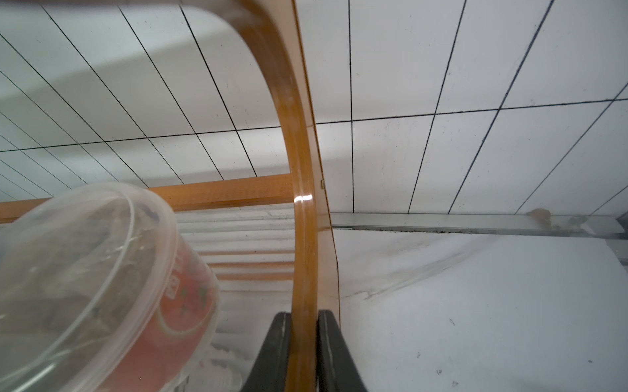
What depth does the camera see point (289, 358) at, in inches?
2.8 inches
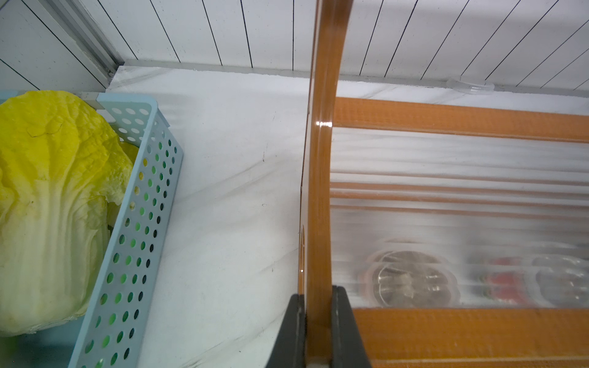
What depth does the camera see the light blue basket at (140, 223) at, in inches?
8.0 inches
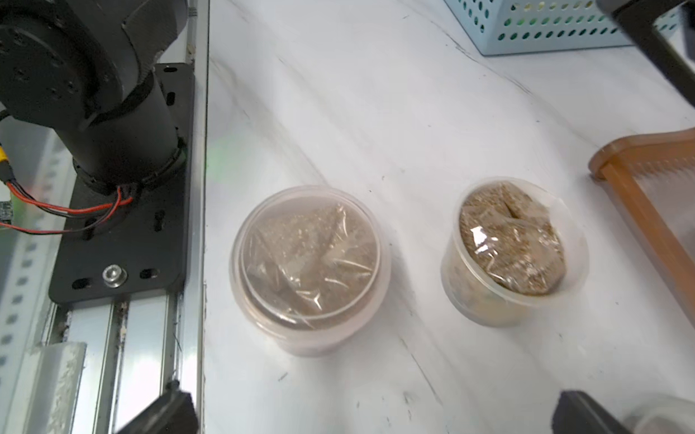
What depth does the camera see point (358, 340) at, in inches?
9.1 inches
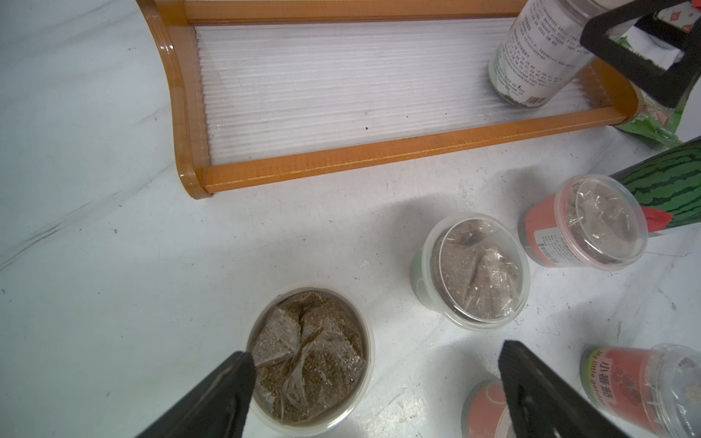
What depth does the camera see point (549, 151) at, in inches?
11.4 inches
